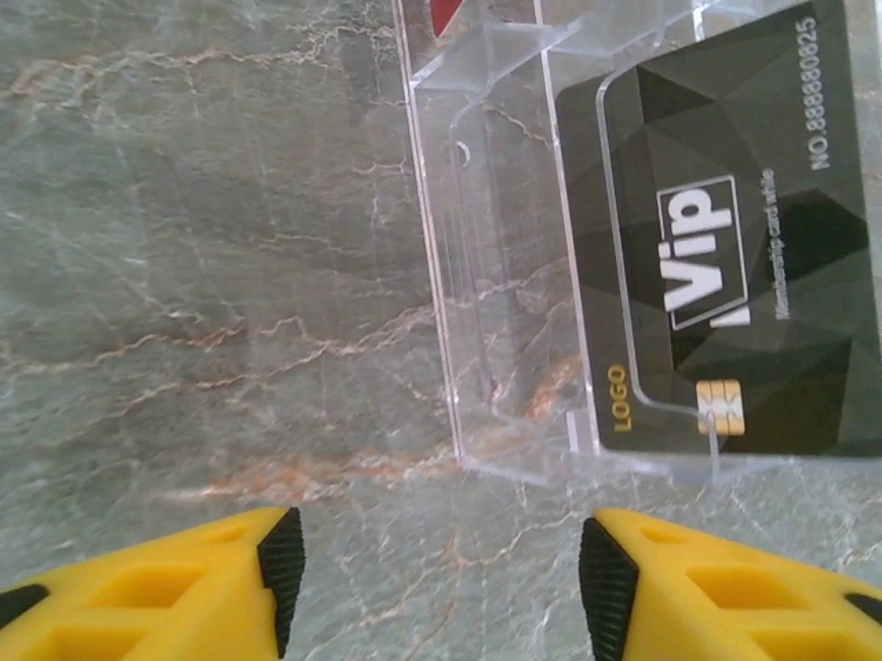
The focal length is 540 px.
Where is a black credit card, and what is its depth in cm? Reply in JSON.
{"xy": [714, 189], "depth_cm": 10.9}
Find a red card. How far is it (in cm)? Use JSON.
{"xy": [443, 24], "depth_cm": 13.7}
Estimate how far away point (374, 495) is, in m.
0.131
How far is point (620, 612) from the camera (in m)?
0.076
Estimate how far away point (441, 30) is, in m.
0.138
